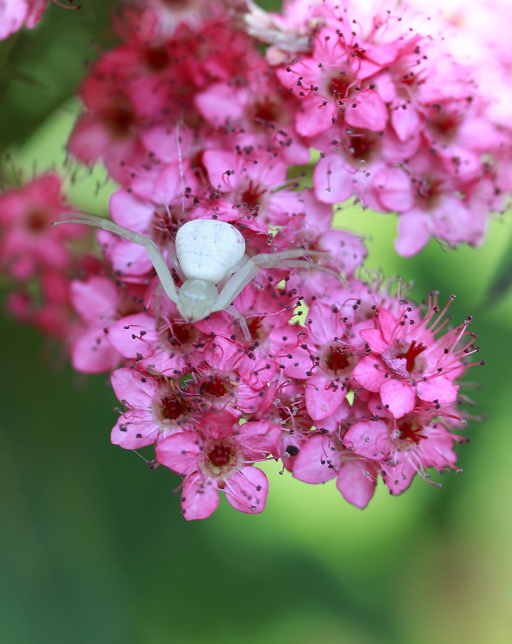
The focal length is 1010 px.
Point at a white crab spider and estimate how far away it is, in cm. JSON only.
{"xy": [207, 264], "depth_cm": 6.2}
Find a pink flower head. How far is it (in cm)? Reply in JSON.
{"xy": [219, 462], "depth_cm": 6.0}
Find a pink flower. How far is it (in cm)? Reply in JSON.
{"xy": [412, 358], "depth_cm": 6.3}
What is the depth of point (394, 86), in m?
0.07
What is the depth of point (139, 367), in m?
0.06
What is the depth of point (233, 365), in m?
0.06
